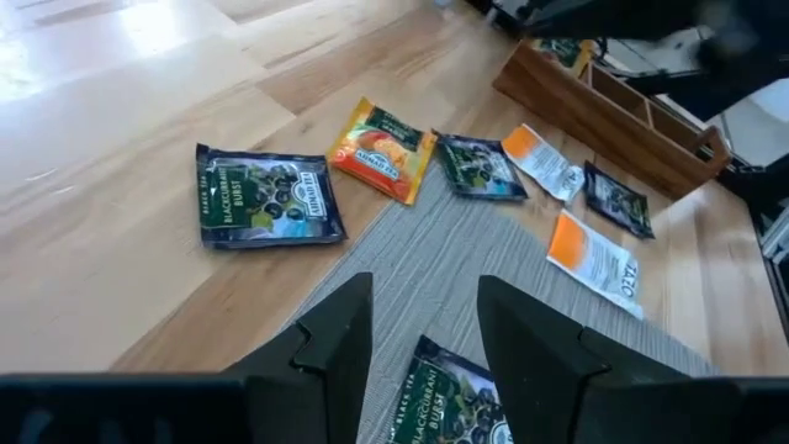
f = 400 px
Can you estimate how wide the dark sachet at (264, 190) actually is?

approx. 7.2 cm

